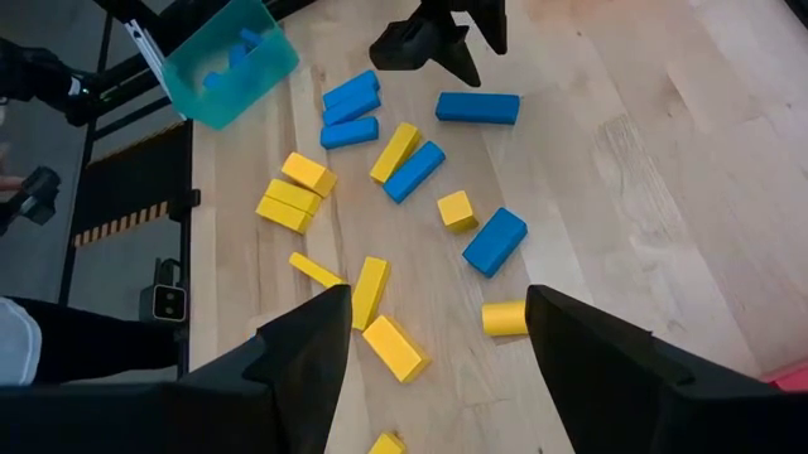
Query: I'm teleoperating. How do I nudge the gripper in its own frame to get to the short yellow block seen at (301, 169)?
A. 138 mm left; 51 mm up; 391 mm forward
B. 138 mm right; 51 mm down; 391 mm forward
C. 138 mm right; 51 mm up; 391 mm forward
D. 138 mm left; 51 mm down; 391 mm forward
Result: D.
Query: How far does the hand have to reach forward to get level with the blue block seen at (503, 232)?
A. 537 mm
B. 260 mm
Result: B.
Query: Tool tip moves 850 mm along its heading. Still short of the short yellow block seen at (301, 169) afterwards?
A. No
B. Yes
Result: A.
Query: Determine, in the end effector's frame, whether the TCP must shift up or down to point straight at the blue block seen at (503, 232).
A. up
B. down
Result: B.
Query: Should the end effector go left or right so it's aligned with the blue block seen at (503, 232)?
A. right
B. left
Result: A.
